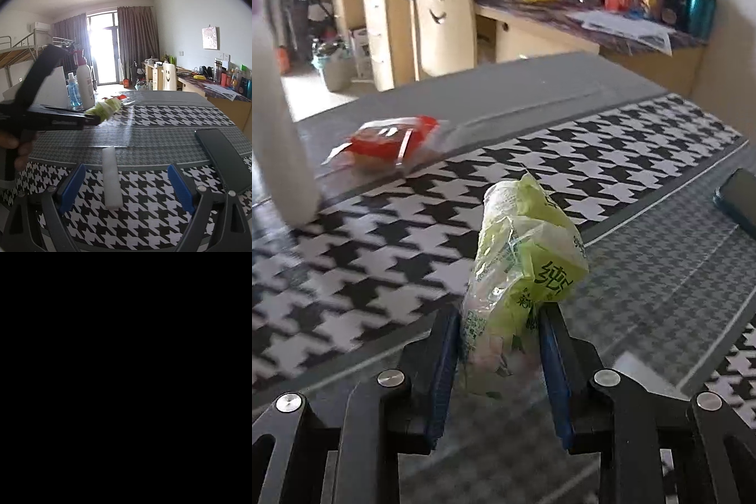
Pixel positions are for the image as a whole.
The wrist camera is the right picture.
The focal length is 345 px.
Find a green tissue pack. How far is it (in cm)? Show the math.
Location: (522, 261)
Edges: (469, 276), (565, 296)
Size in pixels = sqrt((565 - 469)^2 + (296 - 276)^2) = 98 px
True size: about 3.4 cm
Depth = focal length * true size / size in pixels = 345 * 3.4 / 98 = 12.0 cm
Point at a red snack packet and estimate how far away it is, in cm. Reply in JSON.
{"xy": [389, 141], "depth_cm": 25.1}
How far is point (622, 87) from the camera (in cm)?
40.4
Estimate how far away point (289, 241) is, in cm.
20.8
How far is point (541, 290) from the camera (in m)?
0.114
